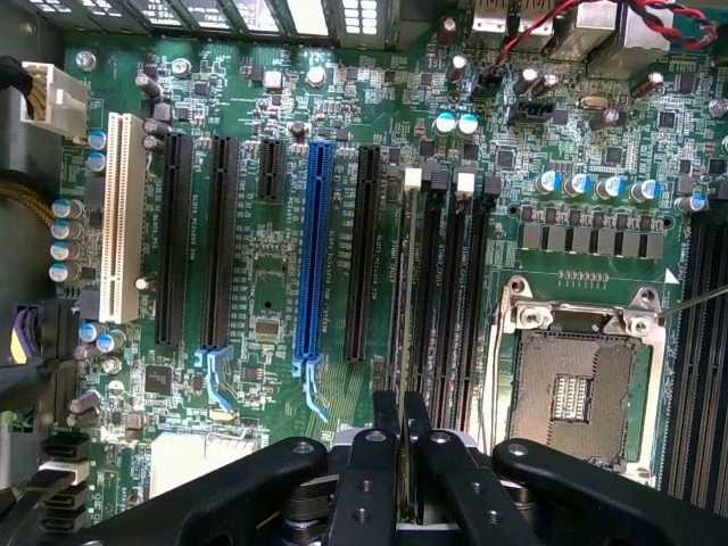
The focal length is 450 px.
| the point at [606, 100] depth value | 186 millimetres. |
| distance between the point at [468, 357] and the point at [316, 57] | 144 millimetres. |
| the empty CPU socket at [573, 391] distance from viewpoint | 194 millimetres. |
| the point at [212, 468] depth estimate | 197 millimetres. |
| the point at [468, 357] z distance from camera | 193 millimetres. |
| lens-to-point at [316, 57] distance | 191 millimetres. |
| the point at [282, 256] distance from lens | 196 millimetres. |
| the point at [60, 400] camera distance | 190 millimetres. |
